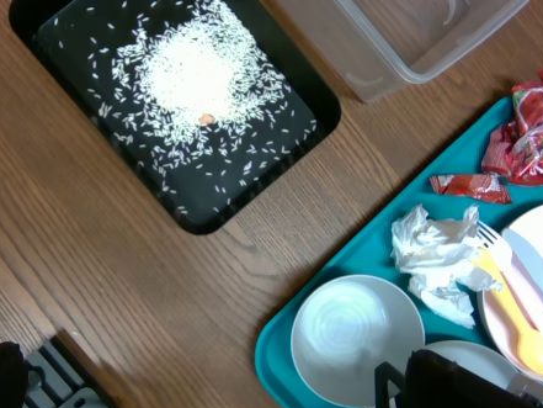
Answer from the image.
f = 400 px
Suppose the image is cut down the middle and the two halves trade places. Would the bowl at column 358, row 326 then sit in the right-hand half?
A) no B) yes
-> A
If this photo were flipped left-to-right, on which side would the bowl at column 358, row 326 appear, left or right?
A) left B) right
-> A
